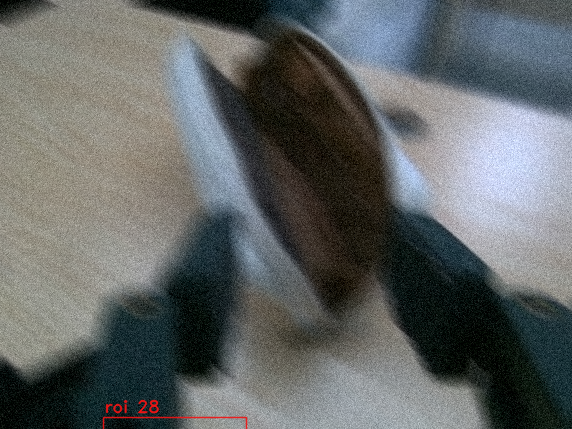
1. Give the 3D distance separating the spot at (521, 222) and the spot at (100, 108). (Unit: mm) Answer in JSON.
{"value_mm": 389}
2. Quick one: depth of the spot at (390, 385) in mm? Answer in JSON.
{"value_mm": 209}
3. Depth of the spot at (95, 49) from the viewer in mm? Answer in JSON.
{"value_mm": 469}
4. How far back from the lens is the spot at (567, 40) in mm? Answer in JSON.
{"value_mm": 1857}
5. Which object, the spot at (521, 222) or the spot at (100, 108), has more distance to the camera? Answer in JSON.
{"value": "spot at (100, 108)"}
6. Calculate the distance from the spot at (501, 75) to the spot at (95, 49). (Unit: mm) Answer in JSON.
{"value_mm": 1708}
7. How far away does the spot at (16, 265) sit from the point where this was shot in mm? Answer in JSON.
{"value_mm": 261}
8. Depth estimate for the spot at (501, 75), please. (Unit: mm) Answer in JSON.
{"value_mm": 1665}
